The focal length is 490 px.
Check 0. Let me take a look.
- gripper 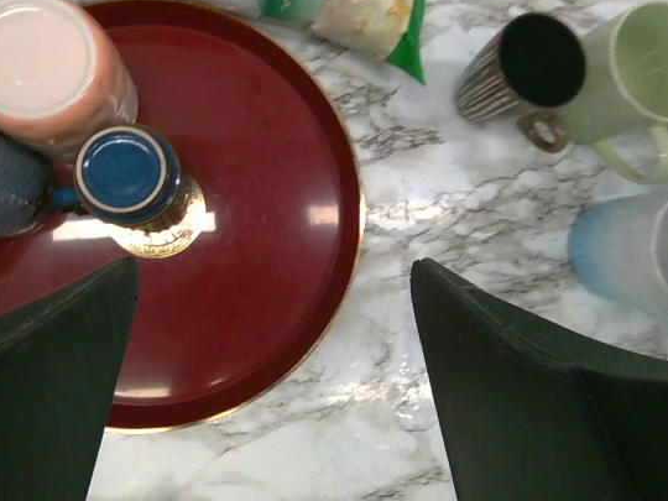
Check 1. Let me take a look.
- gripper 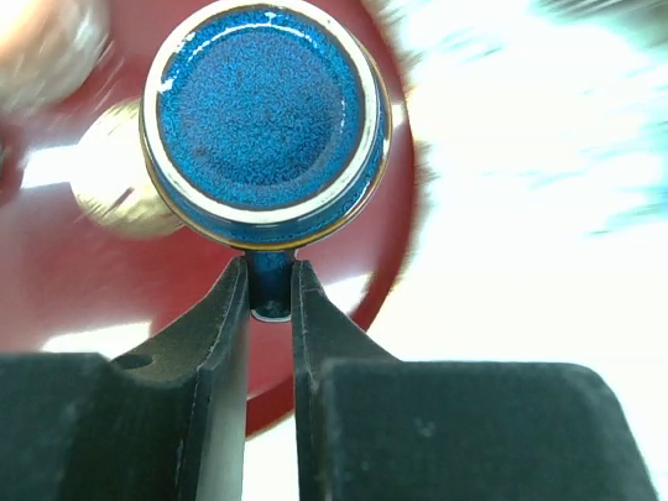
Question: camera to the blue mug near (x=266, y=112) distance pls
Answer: About 102 millimetres

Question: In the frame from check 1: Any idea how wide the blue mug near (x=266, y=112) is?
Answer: About 54 millimetres

